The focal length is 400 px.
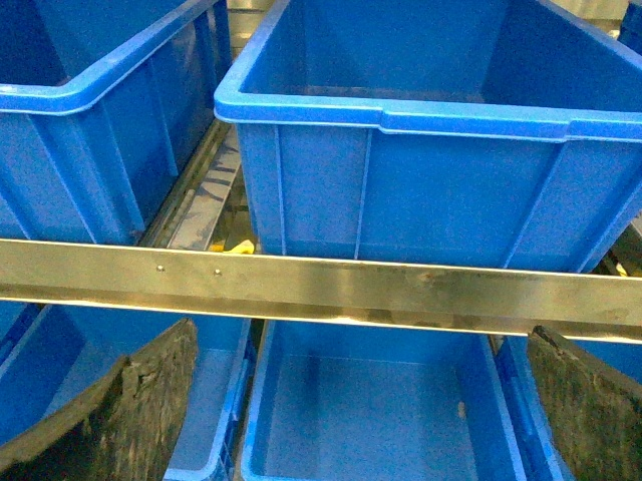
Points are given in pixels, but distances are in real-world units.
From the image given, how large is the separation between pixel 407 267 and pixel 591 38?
325 millimetres

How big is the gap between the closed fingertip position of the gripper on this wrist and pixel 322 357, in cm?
82.2

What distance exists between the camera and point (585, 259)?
35.1cm

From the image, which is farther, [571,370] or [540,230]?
[540,230]

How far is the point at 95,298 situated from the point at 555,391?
39.5cm

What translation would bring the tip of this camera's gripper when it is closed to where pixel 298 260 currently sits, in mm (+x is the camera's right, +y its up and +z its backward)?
(-27, 10, -230)

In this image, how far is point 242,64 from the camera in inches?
13.19

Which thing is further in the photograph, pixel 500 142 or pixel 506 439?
pixel 506 439

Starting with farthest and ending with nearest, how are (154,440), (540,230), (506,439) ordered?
(506,439)
(540,230)
(154,440)

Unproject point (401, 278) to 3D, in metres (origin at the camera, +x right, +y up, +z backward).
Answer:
(0.068, -0.027, -0.336)

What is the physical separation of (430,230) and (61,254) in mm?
331

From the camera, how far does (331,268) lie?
334 millimetres

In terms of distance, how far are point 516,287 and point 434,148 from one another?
140 millimetres

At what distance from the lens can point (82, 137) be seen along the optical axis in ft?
1.00

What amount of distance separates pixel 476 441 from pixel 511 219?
57.2 centimetres

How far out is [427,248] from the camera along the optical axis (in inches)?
14.36

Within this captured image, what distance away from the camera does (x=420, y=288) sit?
1.126 ft

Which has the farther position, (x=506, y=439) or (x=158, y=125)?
(x=506, y=439)

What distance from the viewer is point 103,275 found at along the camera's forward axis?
14.58 inches

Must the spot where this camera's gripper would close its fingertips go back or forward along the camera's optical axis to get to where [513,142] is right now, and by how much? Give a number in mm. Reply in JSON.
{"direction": "forward", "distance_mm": 179}

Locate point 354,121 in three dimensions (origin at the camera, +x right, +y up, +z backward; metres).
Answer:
(0.023, 0.084, -0.271)

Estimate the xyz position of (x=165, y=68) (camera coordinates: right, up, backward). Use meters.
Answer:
(-0.170, 0.194, -0.433)

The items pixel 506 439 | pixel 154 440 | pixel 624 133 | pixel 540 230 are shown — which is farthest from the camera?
pixel 506 439

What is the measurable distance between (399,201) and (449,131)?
0.08 m

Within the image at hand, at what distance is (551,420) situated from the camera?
0.09 m

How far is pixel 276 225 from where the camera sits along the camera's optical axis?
36.1 centimetres

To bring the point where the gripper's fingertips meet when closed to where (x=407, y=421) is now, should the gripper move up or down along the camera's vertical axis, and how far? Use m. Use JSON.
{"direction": "down", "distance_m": 0.338}
